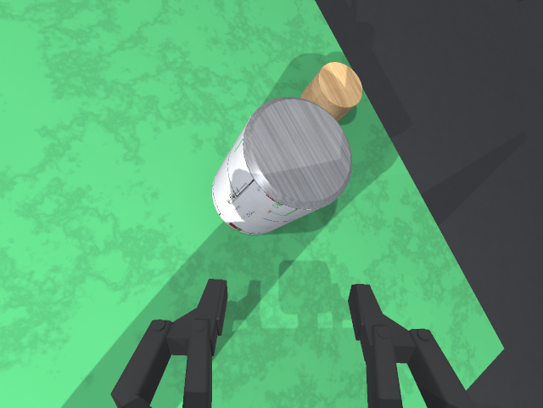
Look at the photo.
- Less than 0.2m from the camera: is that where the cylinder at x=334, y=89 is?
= No.
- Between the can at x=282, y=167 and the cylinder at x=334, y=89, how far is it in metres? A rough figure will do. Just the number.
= 0.16
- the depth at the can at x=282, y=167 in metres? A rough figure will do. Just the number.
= 0.19
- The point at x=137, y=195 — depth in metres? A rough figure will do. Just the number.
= 0.27
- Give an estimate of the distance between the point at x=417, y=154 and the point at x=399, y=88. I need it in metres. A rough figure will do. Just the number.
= 0.36
